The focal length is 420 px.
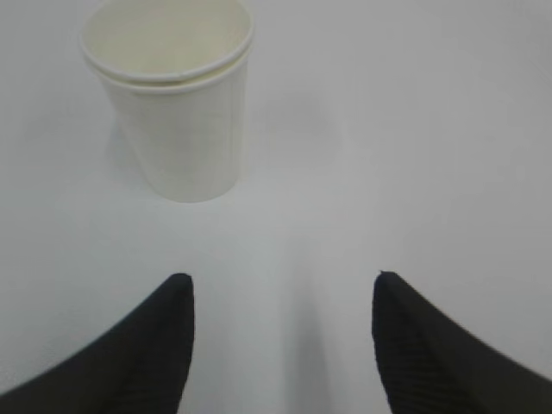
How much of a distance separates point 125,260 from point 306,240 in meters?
0.088

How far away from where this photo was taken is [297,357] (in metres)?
0.174

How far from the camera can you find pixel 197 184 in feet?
0.702

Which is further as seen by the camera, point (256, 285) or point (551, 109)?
point (551, 109)

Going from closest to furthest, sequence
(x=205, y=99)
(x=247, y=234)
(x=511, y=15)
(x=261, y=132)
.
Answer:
(x=205, y=99) < (x=247, y=234) < (x=261, y=132) < (x=511, y=15)

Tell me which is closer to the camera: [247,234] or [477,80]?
[247,234]

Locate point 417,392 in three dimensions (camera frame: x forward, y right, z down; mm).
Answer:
(86, 28, 40)

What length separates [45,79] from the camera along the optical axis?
29.0 cm

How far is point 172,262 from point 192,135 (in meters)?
0.062

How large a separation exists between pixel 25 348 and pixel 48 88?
179mm

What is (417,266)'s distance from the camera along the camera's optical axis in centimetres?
20.3

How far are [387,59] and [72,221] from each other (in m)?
0.239

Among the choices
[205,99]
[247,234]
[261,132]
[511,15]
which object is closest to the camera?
[205,99]

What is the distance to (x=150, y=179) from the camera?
222 mm

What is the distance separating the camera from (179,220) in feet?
0.715

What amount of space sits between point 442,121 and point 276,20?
0.532 ft

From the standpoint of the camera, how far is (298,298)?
191 millimetres

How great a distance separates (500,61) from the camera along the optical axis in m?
0.316

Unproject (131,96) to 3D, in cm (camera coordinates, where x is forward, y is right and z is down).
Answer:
(16.5, -5.6, -3.7)

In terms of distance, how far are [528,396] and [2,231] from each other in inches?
8.91

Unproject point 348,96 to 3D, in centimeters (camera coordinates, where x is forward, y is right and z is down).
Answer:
(28.7, 4.9, -6.5)

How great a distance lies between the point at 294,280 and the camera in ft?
0.646
